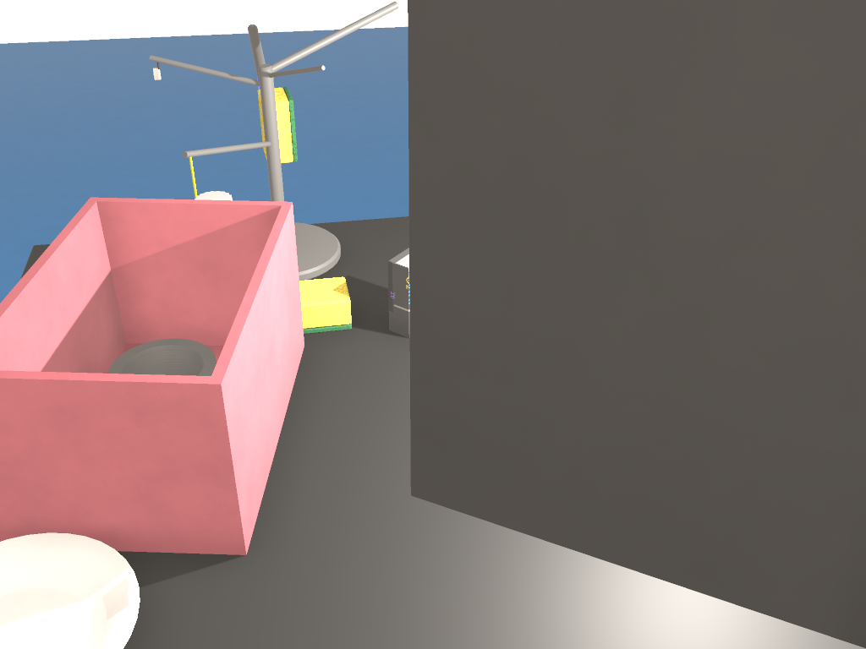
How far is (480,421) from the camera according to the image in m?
0.51

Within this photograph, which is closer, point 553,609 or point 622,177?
point 622,177

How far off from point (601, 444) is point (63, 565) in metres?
0.45

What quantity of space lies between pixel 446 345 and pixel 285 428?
1.294 ft

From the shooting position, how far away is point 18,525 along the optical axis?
2.308 ft

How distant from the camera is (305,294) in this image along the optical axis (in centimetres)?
98.3

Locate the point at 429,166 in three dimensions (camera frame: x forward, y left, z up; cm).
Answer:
(43.9, 0.2, 7.8)

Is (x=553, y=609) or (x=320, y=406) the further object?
(x=320, y=406)

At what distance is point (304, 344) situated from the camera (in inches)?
38.08

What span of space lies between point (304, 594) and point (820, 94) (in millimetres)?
511

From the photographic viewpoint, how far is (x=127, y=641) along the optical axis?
61.6 centimetres

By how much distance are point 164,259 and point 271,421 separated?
22.5cm

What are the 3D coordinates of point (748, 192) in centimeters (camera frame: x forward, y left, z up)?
(37.8, -13.4, 5.6)

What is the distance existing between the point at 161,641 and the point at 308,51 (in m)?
0.66

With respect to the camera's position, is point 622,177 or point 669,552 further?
point 669,552

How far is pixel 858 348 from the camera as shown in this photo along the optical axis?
0.39 meters

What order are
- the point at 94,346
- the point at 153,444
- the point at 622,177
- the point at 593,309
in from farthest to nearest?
the point at 94,346 > the point at 153,444 > the point at 593,309 > the point at 622,177

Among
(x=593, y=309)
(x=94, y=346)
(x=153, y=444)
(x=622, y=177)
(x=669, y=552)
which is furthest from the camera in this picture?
(x=94, y=346)

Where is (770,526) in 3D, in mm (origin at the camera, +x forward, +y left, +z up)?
(459, -173, -104)

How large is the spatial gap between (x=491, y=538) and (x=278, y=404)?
23.8 cm

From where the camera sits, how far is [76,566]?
2.249 ft

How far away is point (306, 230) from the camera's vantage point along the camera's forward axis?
116.7 cm

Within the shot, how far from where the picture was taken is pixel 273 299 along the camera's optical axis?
2.605 ft
